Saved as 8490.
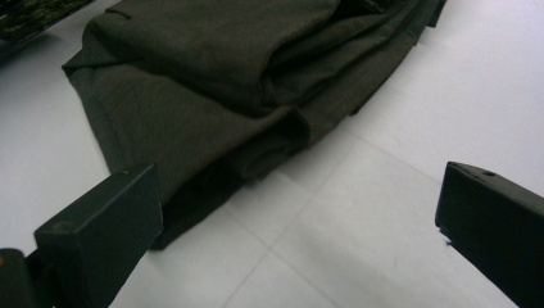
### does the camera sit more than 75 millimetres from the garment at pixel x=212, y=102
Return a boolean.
true

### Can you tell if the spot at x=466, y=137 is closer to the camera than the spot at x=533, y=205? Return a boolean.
false

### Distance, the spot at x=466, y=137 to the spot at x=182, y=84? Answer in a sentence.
That's roughly 186 millimetres.

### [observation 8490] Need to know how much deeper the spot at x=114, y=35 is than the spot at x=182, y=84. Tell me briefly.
About 27 millimetres.

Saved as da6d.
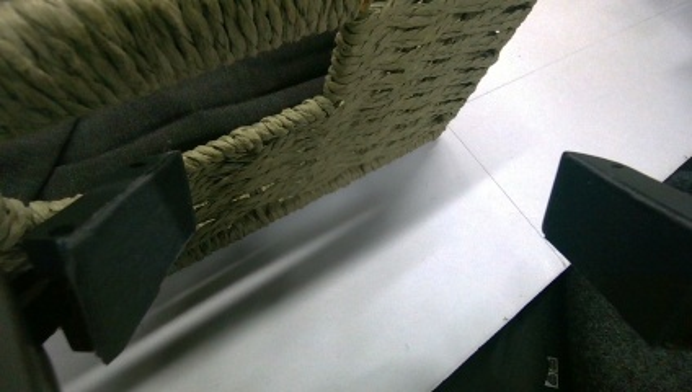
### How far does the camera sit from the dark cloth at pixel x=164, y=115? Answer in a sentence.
The depth is 151 millimetres.

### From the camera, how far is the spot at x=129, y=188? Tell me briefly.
About 62 millimetres.

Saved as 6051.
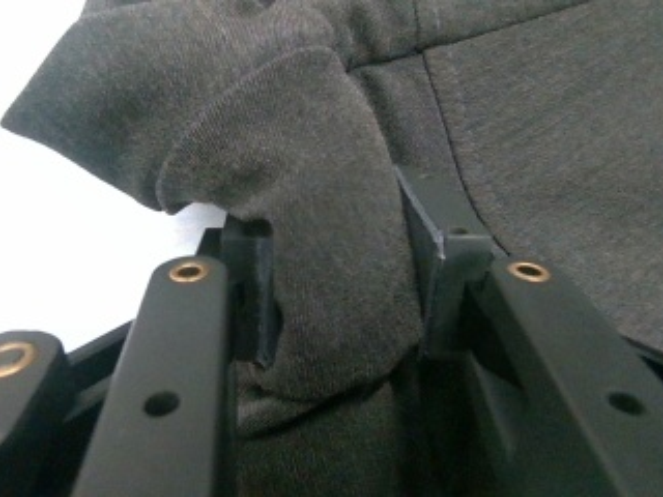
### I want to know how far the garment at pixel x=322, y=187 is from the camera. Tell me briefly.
Estimated at 88 millimetres.

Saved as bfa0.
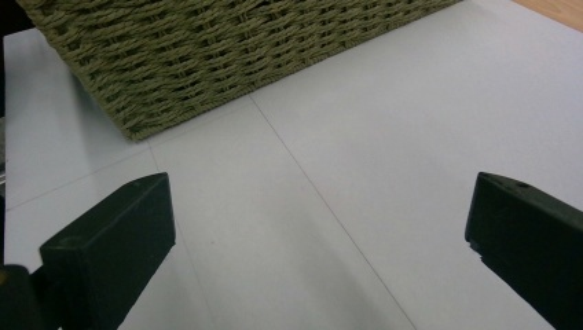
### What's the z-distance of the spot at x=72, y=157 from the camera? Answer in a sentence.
It's about 237 millimetres away.

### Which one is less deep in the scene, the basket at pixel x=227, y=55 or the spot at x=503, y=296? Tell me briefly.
the spot at x=503, y=296

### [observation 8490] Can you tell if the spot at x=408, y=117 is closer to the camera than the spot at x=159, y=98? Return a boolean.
false

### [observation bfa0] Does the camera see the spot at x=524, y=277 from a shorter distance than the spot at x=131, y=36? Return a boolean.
true

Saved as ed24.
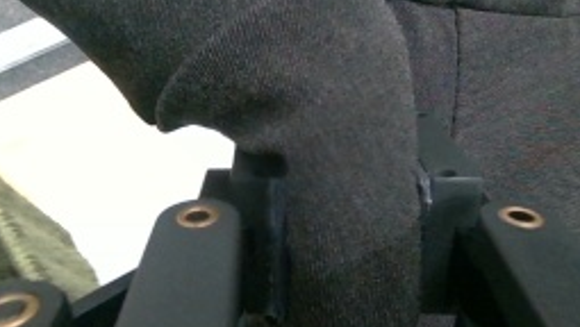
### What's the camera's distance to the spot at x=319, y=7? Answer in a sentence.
I'd say 86 millimetres.

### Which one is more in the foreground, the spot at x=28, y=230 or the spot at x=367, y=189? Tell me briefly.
Looks like the spot at x=367, y=189.

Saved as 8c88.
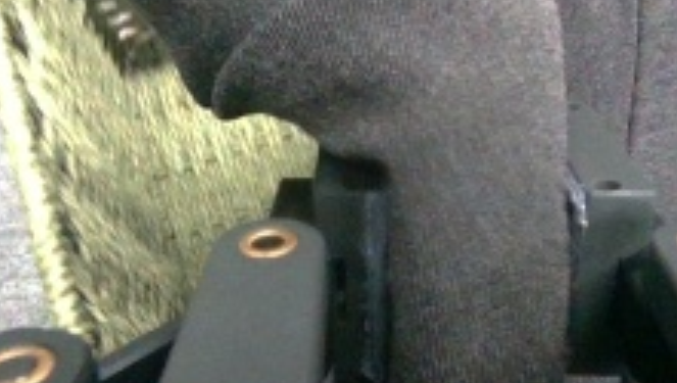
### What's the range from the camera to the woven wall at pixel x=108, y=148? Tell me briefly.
Maybe 215 millimetres.

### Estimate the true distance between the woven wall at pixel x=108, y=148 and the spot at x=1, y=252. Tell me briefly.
831 millimetres or so.

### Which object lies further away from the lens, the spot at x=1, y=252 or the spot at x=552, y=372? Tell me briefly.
Probably the spot at x=1, y=252.

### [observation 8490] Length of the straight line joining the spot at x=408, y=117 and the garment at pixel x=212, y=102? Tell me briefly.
Estimated: 133 millimetres.

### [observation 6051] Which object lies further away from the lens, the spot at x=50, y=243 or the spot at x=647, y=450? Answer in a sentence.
The more distant is the spot at x=50, y=243.

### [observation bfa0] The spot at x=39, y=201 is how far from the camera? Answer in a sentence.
The camera is 216 millimetres from the spot at x=39, y=201.

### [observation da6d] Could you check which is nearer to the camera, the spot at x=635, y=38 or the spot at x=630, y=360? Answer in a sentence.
It's the spot at x=630, y=360.

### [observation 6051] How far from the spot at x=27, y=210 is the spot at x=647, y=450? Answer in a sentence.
It's about 152 millimetres.

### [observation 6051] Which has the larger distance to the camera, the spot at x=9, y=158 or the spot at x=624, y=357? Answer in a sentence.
That's the spot at x=9, y=158.

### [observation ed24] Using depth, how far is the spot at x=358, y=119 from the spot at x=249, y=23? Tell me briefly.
24 millimetres or so.

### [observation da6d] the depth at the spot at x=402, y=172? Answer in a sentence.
I'd estimate 186 millimetres.

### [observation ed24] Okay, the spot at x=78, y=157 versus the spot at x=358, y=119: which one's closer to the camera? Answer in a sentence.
The spot at x=358, y=119 is the nearer one.

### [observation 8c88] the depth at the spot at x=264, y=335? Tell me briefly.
About 65 millimetres.

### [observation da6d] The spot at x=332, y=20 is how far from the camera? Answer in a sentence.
I'd estimate 77 millimetres.

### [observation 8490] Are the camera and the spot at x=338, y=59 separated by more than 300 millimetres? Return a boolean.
false

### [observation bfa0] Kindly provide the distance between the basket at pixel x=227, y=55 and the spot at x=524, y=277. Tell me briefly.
Estimated: 213 millimetres.

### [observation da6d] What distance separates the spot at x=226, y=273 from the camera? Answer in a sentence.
It's roughly 144 millimetres from the lens.

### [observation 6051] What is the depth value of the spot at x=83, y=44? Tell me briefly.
80 millimetres or so.

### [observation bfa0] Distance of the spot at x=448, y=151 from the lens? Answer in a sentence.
It's 218 millimetres away.

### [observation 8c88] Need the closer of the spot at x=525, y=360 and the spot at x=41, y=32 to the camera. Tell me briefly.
The spot at x=525, y=360, by the look of it.

